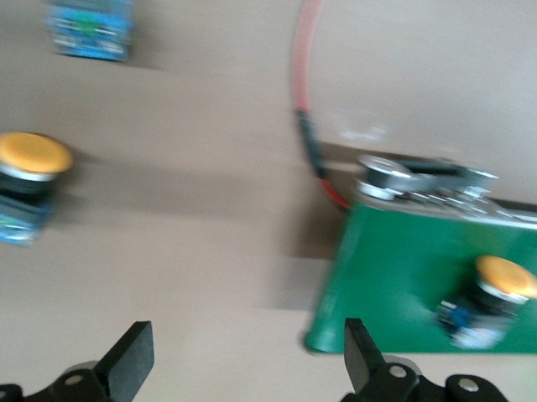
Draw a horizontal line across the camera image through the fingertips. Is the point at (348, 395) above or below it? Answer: below
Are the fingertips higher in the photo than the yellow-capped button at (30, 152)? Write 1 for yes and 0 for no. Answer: 0
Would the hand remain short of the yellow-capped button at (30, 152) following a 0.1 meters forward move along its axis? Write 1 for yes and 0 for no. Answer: 0
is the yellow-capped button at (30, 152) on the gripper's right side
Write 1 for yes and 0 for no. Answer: 0
